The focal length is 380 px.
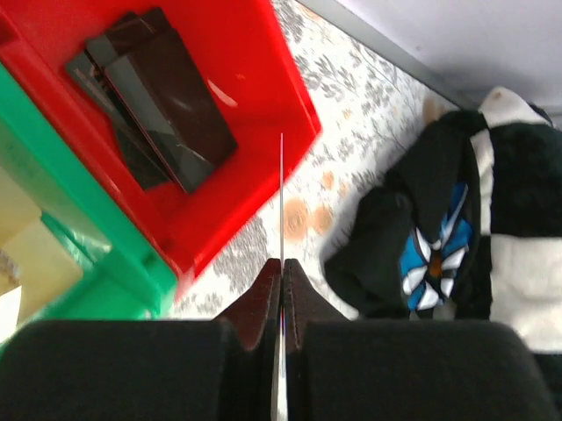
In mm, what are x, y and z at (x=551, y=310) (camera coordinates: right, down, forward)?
(324, 120, 439)

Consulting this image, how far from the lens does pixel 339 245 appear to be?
1.253 feet

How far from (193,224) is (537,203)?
41.0 centimetres

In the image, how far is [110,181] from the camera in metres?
0.143

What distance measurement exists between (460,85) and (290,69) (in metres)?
0.471

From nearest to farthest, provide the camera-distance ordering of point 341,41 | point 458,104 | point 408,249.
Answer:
1. point 341,41
2. point 408,249
3. point 458,104

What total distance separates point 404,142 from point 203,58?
0.304 m

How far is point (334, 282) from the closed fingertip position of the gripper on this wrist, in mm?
232

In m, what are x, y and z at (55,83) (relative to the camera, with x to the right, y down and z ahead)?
(-0.076, -0.043, 0.129)

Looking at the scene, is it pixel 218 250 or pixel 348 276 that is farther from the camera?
pixel 348 276

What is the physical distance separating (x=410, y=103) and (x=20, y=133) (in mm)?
427

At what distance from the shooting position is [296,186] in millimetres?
326

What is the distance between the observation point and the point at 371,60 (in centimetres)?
38.9

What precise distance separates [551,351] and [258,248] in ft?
1.317

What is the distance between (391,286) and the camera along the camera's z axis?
0.374 metres

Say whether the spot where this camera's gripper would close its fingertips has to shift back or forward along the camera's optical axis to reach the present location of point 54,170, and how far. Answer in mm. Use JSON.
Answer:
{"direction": "back", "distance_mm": 20}

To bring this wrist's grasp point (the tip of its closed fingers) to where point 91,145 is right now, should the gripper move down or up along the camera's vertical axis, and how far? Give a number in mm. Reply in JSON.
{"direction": "up", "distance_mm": 44}

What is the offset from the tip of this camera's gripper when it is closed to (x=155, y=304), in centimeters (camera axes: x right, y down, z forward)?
(-5.8, 2.2, 2.1)

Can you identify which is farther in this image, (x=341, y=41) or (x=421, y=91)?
(x=421, y=91)

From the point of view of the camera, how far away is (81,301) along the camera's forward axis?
206 millimetres

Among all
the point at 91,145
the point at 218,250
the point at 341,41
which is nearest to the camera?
the point at 91,145

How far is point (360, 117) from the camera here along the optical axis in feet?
1.264

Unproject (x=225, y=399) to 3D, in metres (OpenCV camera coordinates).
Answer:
(-0.005, 0.018, 0.036)

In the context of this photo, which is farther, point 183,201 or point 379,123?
point 379,123

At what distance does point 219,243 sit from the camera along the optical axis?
0.719 feet

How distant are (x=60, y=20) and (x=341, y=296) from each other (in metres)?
0.320

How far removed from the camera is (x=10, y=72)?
0.390 ft
